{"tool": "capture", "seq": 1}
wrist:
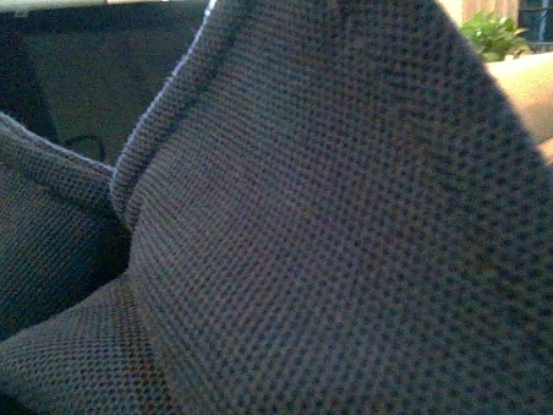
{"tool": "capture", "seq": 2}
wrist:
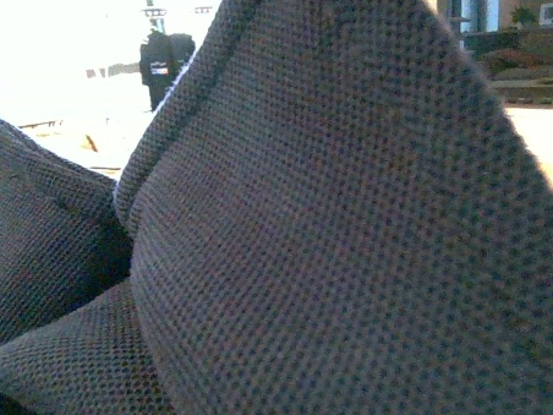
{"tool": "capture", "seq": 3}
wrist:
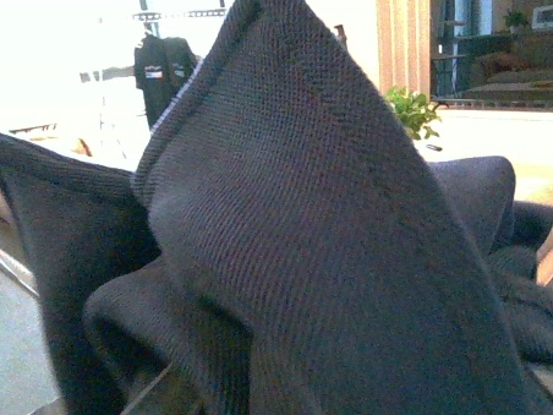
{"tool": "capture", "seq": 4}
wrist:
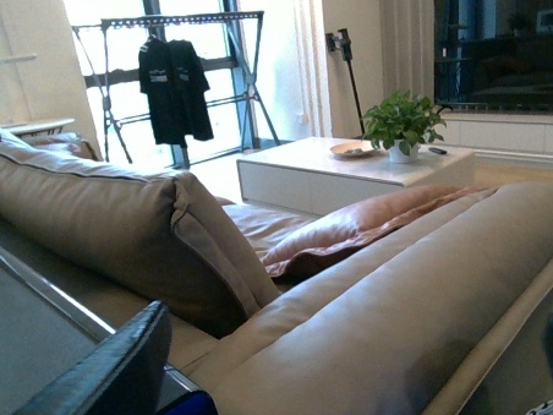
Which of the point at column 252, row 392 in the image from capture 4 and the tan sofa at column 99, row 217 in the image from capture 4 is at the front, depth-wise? the point at column 252, row 392 in the image from capture 4
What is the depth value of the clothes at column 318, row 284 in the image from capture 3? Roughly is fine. roughly 6 centimeters
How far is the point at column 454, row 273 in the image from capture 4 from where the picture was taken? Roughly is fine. roughly 67 centimeters
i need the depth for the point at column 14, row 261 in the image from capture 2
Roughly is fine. roughly 8 centimeters
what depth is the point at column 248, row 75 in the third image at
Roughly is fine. roughly 7 centimeters
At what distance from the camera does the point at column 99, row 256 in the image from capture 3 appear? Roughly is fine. roughly 9 centimeters
